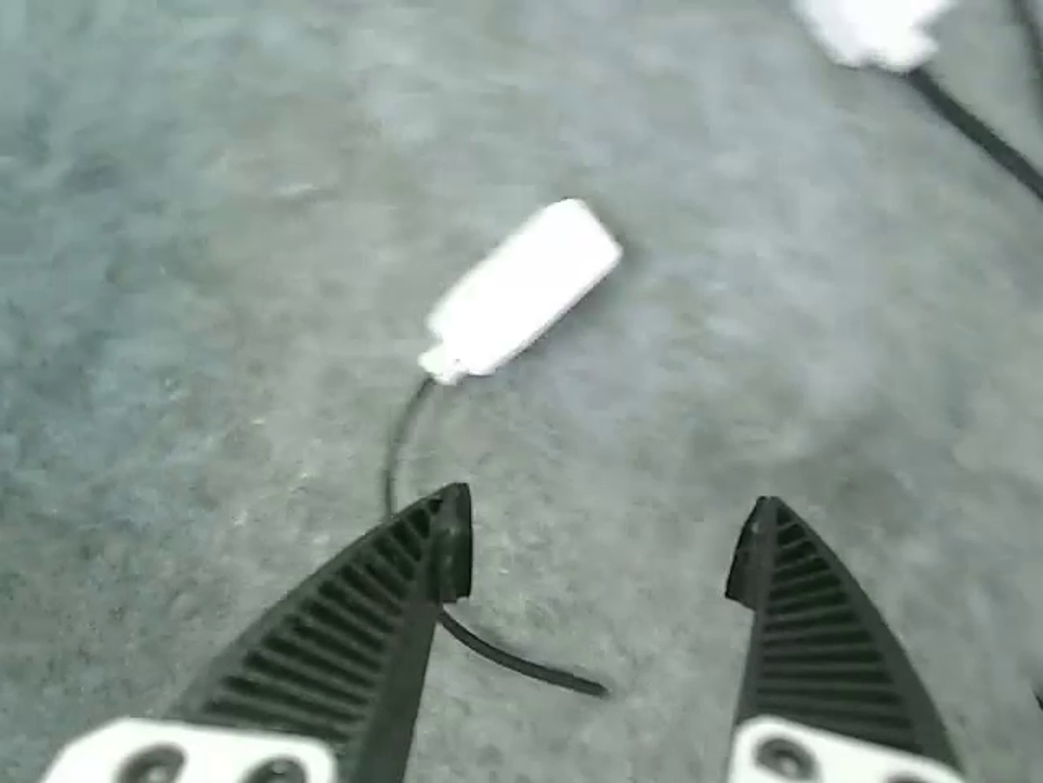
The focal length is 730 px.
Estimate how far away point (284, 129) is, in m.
0.205
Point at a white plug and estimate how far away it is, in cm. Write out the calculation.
Location: (545, 268)
Edge pixels: (427, 371), (597, 222)
Apparent size = sqrt((597 - 427)^2 + (371 - 222)^2) = 226 px
True size ≈ 6.4 cm
Distance from the camera = focal length * true size / apparent size = 730 * 6.4 / 226 = 20.7 cm
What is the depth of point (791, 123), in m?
0.213
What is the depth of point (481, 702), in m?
0.217
